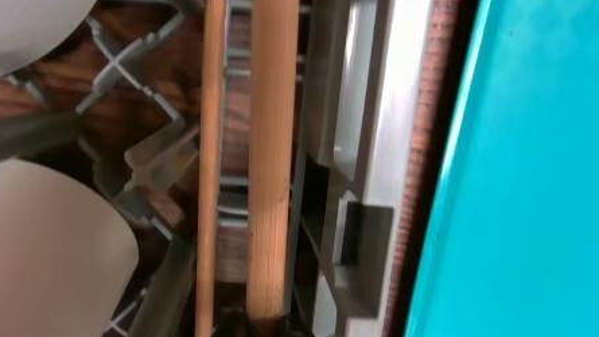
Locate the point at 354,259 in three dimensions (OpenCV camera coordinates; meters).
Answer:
(0.015, 0.025, 0.120)

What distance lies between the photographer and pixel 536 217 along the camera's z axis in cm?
22.0

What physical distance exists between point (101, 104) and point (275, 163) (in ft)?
0.45

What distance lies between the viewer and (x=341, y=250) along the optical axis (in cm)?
12.5

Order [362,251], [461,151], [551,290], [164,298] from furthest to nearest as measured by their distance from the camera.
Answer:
[551,290] > [461,151] > [164,298] > [362,251]

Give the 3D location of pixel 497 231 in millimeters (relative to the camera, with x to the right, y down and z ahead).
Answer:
(96, 31, 220)

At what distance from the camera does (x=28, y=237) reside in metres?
0.12

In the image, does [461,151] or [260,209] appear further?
[461,151]

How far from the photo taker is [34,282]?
0.11 meters

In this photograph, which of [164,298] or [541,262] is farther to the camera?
[541,262]

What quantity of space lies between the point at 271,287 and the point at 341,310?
3.2cm

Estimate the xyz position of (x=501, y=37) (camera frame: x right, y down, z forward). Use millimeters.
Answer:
(88, -58, 200)

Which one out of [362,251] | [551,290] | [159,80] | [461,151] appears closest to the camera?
[362,251]

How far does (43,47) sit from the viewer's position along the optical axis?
0.13 metres

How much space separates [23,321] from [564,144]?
0.747 feet

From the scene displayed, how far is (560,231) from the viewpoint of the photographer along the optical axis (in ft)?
0.73

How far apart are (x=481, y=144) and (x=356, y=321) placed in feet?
0.43

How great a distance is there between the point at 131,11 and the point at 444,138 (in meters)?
0.15

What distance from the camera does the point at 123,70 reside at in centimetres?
15.7

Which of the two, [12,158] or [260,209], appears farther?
[12,158]

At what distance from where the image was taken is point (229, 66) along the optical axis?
7.03 inches

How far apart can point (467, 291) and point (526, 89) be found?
101 millimetres

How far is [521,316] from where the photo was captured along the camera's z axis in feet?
0.76
